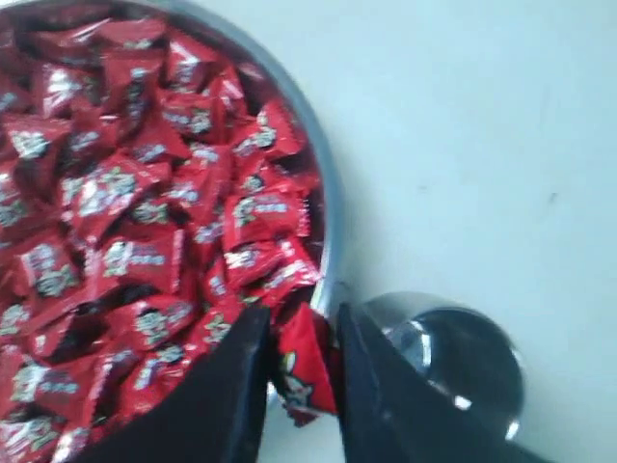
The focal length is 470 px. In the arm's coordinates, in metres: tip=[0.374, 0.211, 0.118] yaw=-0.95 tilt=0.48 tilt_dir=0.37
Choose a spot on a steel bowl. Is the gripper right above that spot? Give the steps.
Steel bowl: pixel (324, 207)
Where the gripper would land: (304, 338)
Gap right in the picture ≈ 0.024 m
Gap up in the picture ≈ 0.047 m
Picture right, in the arm's axes = (cos(yaw), sin(yaw)) = (cos(-0.95), sin(-0.95)) = (0.582, -0.813)
Picture up, in the arm's axes = (-sin(yaw), cos(yaw)) = (0.813, 0.582)
Move = gap right · picture right + gap up · picture up = 0.024 · (0.582, -0.813) + 0.047 · (0.813, 0.582) = (0.052, 0.008) m
New position = tip + move = (0.374, 0.211) + (0.052, 0.008) = (0.426, 0.219) m
Distance to move = √(0.052² + 0.008²) = 0.053 m
Lined up (within 0.02 m)? 0.053 ≥ 0.02, so no
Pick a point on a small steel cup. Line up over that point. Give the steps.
Small steel cup: pixel (453, 353)
Where the gripper would land: (304, 338)
Gap right in the picture ≈ 0.087 m
Gap up in the picture ≈ -0.021 m
Picture right, in the arm's axes = (cos(yaw), sin(yaw)) = (cos(-0.95), sin(-0.95)) = (0.582, -0.813)
Picture up, in the arm's axes = (-sin(yaw), cos(yaw)) = (0.813, 0.582)
Move = gap right · picture right + gap up · picture up = 0.087 · (0.582, -0.813) + (-0.021) · (0.813, 0.582) = (0.034, -0.083) m
New position = tip + move = (0.374, 0.211) + (0.034, -0.083) = (0.408, 0.128) m
Distance to move = √(0.034² + (-0.083)²) = 0.090 m
Lined up already (within 0.02 m)? 0.090 ≥ 0.02, so no
